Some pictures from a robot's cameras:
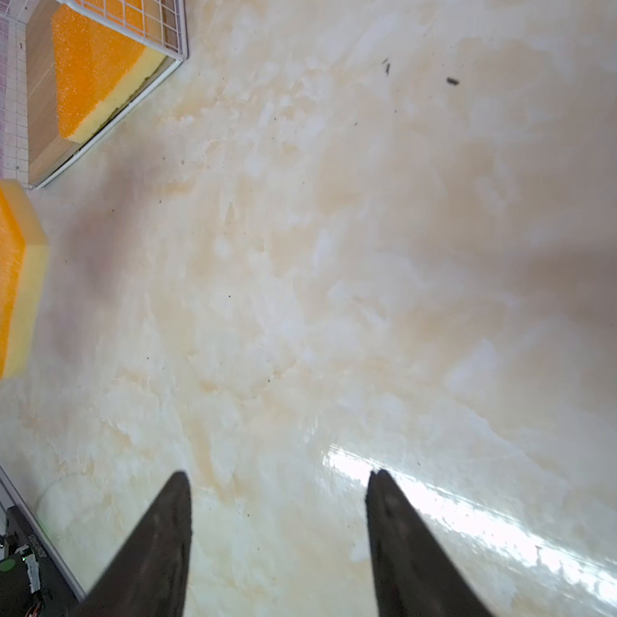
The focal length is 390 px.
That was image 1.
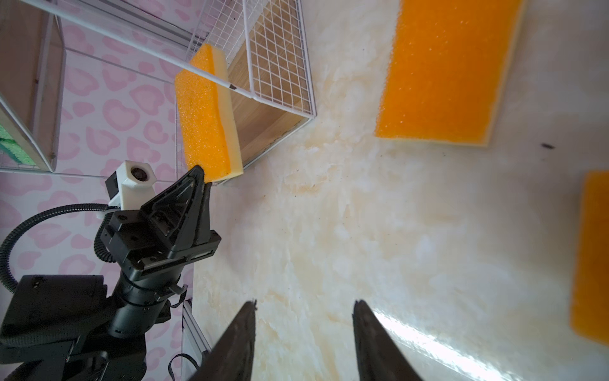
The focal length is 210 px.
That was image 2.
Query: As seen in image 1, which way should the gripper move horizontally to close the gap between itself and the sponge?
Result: Left.
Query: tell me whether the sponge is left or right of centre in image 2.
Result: Right.
